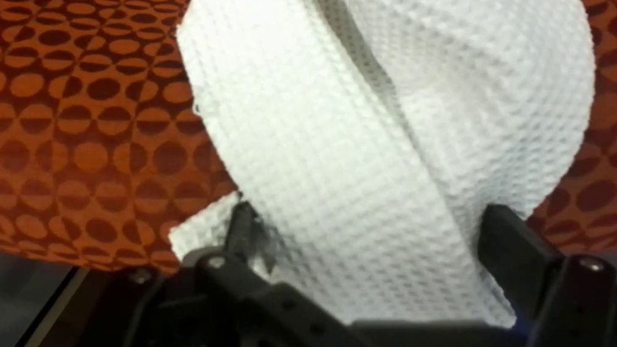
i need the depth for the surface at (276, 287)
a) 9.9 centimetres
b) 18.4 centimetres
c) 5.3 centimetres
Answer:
a)
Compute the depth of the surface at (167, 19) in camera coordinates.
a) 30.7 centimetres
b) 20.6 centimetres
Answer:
b)
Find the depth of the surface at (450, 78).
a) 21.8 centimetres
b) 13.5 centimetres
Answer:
b)
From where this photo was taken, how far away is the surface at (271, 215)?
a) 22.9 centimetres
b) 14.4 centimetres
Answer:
b)
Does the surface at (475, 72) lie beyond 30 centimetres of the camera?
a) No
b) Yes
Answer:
a)
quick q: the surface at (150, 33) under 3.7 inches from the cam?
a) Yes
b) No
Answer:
b)
